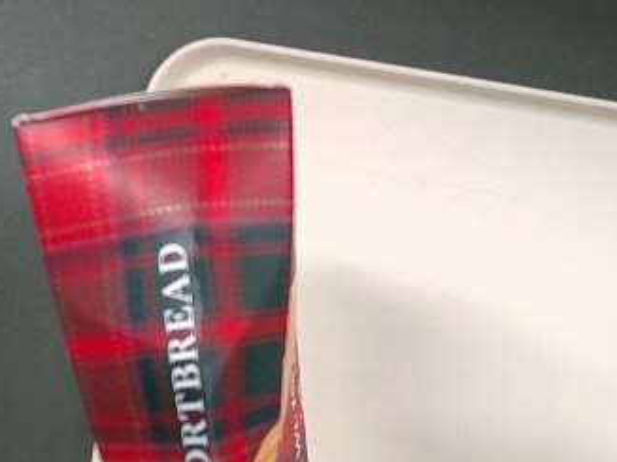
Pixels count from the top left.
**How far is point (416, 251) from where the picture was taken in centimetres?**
34.5cm

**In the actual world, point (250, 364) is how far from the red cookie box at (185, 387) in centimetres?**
1.1cm

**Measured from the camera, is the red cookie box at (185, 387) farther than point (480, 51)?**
no

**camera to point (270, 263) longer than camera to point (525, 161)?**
no

